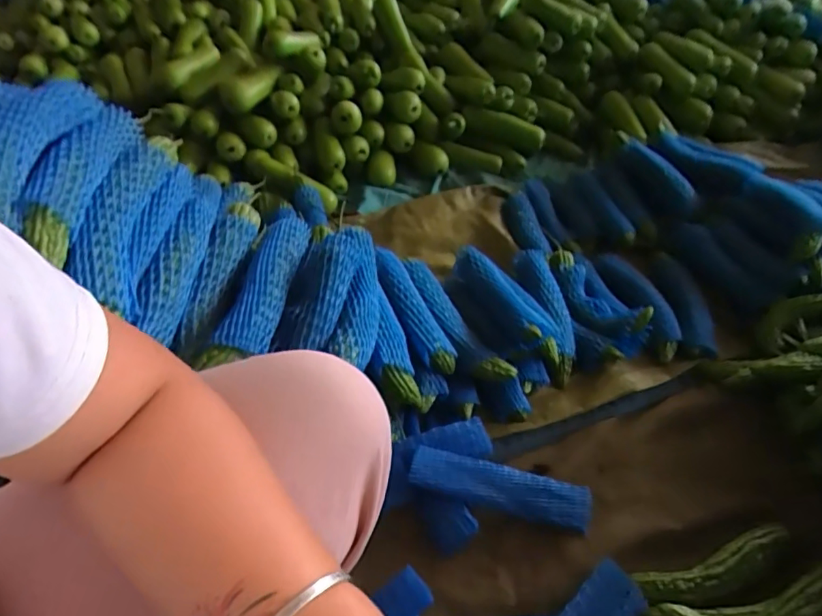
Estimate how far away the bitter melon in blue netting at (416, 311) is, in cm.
79.2
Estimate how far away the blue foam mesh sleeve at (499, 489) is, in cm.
66.4
